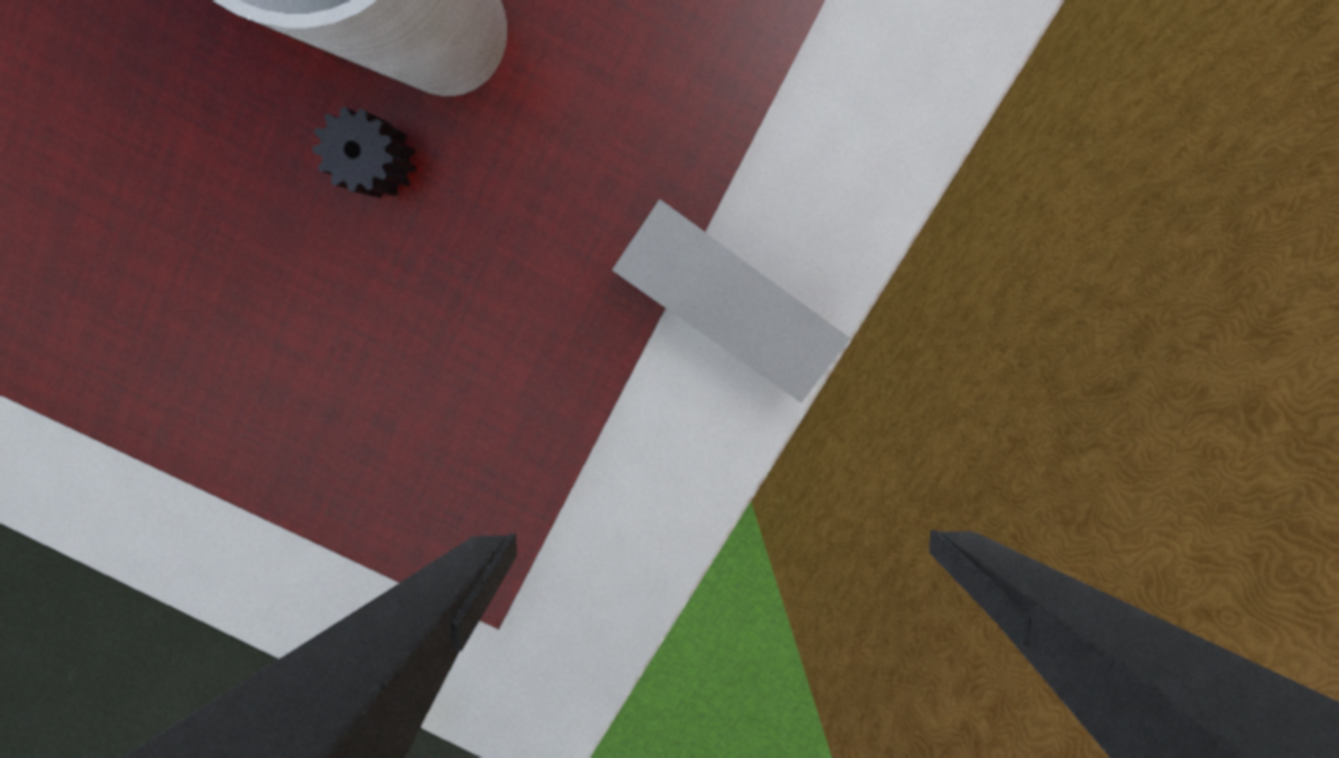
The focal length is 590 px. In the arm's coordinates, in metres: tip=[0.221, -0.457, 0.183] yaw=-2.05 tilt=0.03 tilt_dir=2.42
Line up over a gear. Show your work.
Gear: pixel (376, 158)
Where the gripper would land: (699, 402)
Gap right in the image ≈ -0.122 m
Gap up in the image ≈ 0.101 m
Image right, in the arm's axes = (cos(yaw), sin(yaw)) = (cos(-2.05), sin(-2.05)) = (-0.461, -0.887)
Image up, in the arm's axes = (-sin(yaw), cos(yaw)) = (0.887, -0.461)
Move = gap right × image right + gap up × image up = -0.122 × (-0.461, -0.887) + 0.101 × (0.887, -0.461) = (0.146, 0.062) m
Goal = tip + move = (0.221, -0.457) + (0.146, 0.062) = (0.367, -0.395) m
Length of the move = √(0.146² + 0.062²) = 0.159 m
Lined up to begin with (within 0.02 m)? 0.159 ≥ 0.02, so no
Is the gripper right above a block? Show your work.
Block: pixel (730, 302)
Where the gripper would land: (699, 402)
Gap right in the image ≈ 0.011 m
Gap up in the image ≈ 0.045 m
Image right, in the arm's axes = (cos(yaw), sin(yaw)) = (cos(-2.05), sin(-2.05)) = (-0.461, -0.887)
Image up, in the arm's axes = (-sin(yaw), cos(yaw)) = (0.887, -0.461)
Move = gap right × image right + gap up × image up = 0.011 × (-0.461, -0.887) + 0.045 × (0.887, -0.461) = (0.035, -0.031) m
Goal = tip + move = (0.221, -0.457) + (0.035, -0.031) = (0.256, -0.488) m
Length of the move = √(0.035² + (-0.031)²) = 0.047 m
Lined up (within 0.02 m)? 0.047 ≥ 0.02, so no
